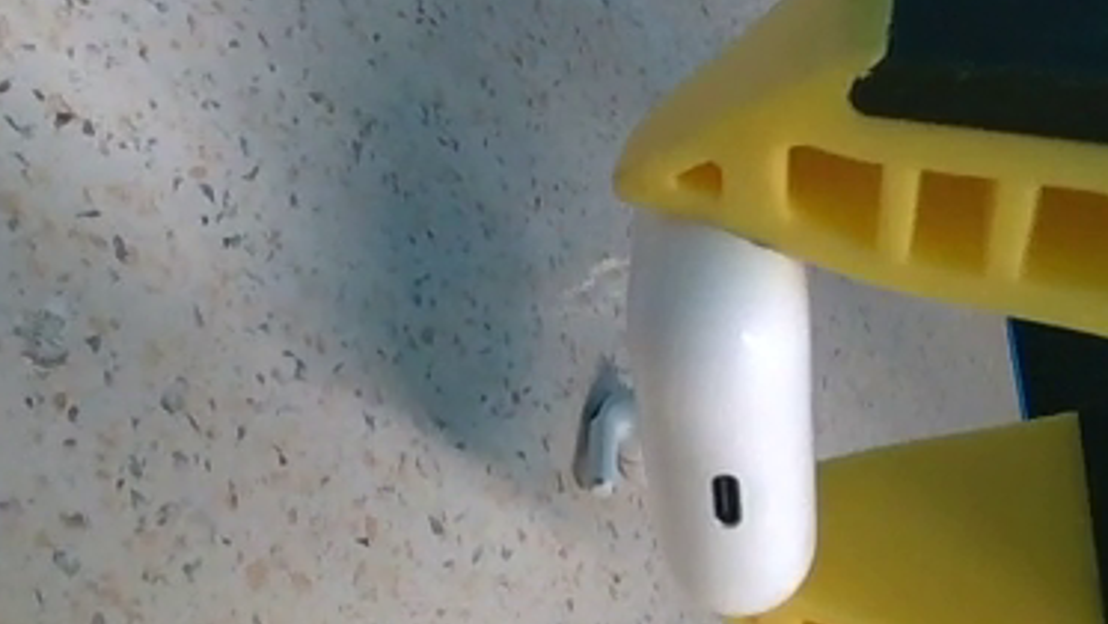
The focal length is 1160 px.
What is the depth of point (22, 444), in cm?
14.0
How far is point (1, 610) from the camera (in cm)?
13.3
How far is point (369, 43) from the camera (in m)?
0.22
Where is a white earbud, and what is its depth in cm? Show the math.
Location: (717, 304)
Endpoints: (634, 417), (809, 409)
Apparent span = √((809 − 634)² + (417 − 409)²) = 175 px
Physical span ≈ 2.1 cm
Distance = focal length × physical span ÷ apparent span = 1160 × 2.1 ÷ 175 = 13.9 cm
